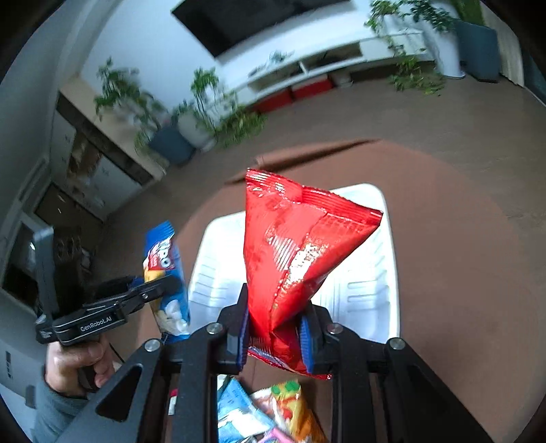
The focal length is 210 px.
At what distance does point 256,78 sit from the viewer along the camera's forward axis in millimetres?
1237

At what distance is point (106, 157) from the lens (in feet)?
6.297

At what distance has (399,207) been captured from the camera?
19.3 centimetres

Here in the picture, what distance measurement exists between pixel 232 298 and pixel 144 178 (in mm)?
2751

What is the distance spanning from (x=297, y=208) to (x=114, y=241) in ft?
10.354

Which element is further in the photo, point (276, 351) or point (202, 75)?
point (202, 75)

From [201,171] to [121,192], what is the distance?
193.0cm

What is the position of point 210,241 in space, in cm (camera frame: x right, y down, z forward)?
(-8.9, 0.9, 28.2)

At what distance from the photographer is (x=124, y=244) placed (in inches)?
76.91

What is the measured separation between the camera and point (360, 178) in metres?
0.238

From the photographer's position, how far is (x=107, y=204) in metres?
2.754

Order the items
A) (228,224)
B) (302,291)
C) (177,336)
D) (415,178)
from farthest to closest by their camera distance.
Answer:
(228,224) → (415,178) → (177,336) → (302,291)

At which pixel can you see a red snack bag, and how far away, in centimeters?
[293, 252], 7.9 centimeters

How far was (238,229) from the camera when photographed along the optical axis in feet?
0.961

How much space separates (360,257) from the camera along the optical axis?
18.1 cm

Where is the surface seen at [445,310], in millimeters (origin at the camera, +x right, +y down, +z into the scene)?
(147, 64, 125)

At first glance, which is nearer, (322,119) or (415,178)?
(415,178)

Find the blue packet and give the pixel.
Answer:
(164,269)

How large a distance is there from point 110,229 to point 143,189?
1.142m
